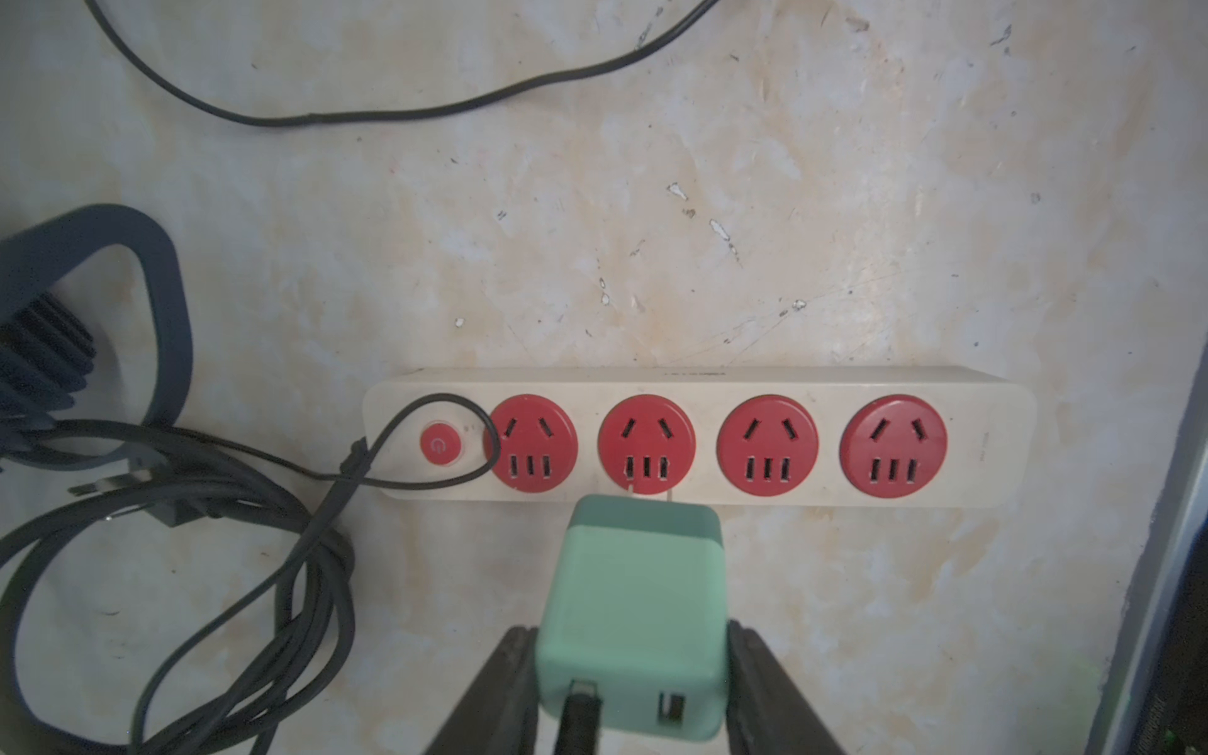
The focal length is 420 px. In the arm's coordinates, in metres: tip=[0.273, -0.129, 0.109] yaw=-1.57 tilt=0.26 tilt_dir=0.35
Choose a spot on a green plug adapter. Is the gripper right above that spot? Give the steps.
Green plug adapter: at (631, 589)
Where the gripper would land: (617, 637)
Offset right in the image ≈ 0.003 m
Offset up in the image ≈ 0.013 m
Image right, in the arm's axes = (cos(yaw), sin(yaw)) = (cos(-1.57), sin(-1.57)) = (0.001, -1.000)
Image up, in the arm's axes = (-sin(yaw), cos(yaw)) = (1.000, 0.001)
Move = offset right × image right + offset up × image up = 0.003 × (0.001, -1.000) + 0.013 × (1.000, 0.001) = (0.013, -0.003) m
Goal = tip + move = (0.273, -0.129) + (0.013, -0.003) = (0.286, -0.132) m
Length of the move = √(0.013² + (-0.003)²) = 0.013 m
Lined up (within 0.02 m)? 0.013 < 0.02, so yes
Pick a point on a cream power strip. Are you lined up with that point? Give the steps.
Cream power strip: at (981, 444)
Where the gripper would land: (617, 637)
Offset right in the image ≈ 0.126 m
Offset up in the image ≈ 0.021 m
Image right, in the arm's axes = (cos(yaw), sin(yaw)) = (cos(-1.57), sin(-1.57)) = (0.001, -1.000)
Image up, in the arm's axes = (-sin(yaw), cos(yaw)) = (1.000, 0.001)
Move = offset right × image right + offset up × image up = 0.126 × (0.001, -1.000) + 0.021 × (1.000, 0.001) = (0.021, -0.126) m
Goal = tip + move = (0.273, -0.129) + (0.021, -0.126) = (0.294, -0.255) m
Length of the move = √(0.021² + (-0.126)²) = 0.128 m
Lined up (within 0.02 m)? 0.128 ≥ 0.02, so no
